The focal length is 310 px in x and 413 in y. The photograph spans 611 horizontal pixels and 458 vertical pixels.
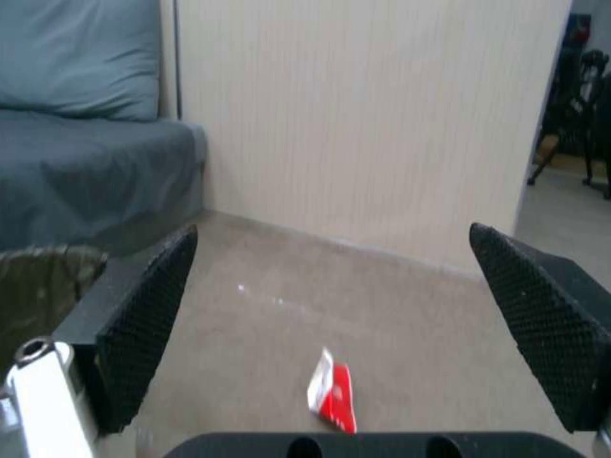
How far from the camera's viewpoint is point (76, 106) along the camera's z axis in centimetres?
109.9

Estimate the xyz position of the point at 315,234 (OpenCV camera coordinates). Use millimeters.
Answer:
(37, 15, 1328)

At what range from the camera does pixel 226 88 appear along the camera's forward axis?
1.268 m

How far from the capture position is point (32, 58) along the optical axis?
108.4cm

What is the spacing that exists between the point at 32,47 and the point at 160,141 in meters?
0.529

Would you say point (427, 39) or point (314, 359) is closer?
point (314, 359)

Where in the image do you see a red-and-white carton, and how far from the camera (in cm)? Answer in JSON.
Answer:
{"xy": [332, 394], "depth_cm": 63.2}

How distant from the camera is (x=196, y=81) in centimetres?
129.2

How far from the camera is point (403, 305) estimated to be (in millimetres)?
1002

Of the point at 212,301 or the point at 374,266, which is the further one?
the point at 374,266

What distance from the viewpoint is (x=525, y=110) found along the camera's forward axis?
1.036m

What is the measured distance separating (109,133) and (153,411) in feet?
2.338

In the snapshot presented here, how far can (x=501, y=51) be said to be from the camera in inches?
39.80

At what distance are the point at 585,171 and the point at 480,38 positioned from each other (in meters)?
3.116

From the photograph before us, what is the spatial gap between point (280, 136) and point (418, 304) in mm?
710

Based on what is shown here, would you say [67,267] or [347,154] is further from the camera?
[347,154]

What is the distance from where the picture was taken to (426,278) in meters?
1.173

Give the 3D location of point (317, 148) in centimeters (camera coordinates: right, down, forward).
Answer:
(4.2, -24.3, 123.8)
